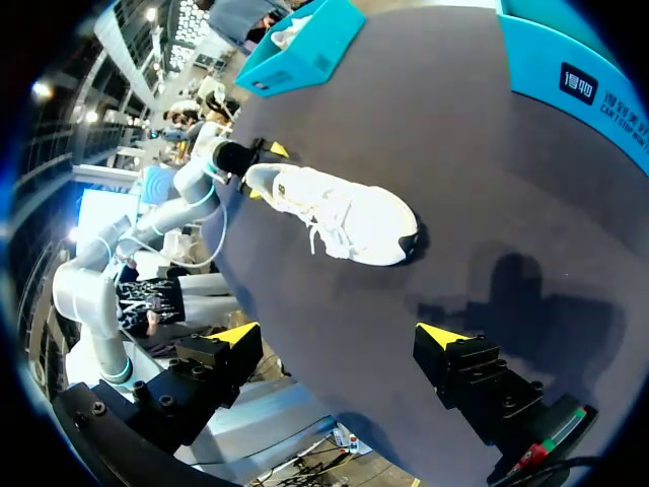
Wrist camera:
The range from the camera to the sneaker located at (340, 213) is 9.8 in.
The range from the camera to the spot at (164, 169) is 84.3 in.
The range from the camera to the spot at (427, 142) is 10.3 in.
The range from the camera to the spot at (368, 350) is 11.8 in.
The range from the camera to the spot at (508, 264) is 7.5 in.
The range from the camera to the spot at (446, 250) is 9.5 in.
